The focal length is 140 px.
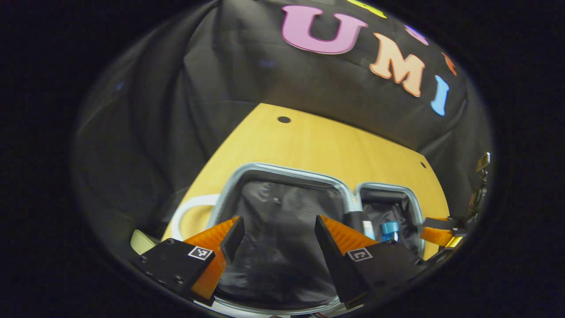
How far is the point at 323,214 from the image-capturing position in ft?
0.753

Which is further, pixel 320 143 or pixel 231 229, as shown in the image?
pixel 320 143

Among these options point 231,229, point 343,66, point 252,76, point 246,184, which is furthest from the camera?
point 252,76

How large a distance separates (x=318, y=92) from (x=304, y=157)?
1.140ft

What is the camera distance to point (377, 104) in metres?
0.481

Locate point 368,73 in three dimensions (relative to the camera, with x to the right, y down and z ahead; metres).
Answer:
(0.348, -0.405, 0.377)

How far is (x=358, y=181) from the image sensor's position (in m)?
0.358

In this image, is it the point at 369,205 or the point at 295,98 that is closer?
the point at 369,205

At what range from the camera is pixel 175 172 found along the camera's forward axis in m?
0.582

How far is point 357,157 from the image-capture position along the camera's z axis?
436mm

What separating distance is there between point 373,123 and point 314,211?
0.600 metres

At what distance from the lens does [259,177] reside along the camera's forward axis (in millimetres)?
258

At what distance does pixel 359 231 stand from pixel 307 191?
128 mm

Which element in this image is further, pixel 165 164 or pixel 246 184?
pixel 165 164

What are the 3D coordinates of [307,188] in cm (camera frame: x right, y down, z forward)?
(5.0, 5.9, 26.2)

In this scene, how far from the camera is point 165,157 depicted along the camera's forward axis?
0.494 m

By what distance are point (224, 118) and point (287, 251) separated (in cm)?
68.0

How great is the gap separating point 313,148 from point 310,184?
0.197 meters

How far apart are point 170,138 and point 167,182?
0.266m

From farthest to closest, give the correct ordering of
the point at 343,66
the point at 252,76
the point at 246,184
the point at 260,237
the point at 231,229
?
the point at 252,76 → the point at 343,66 → the point at 246,184 → the point at 260,237 → the point at 231,229

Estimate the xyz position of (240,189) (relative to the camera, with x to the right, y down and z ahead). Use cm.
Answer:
(-7.2, 5.6, 23.7)

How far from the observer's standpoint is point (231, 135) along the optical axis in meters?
0.402

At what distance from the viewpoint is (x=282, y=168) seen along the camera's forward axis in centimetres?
25.8
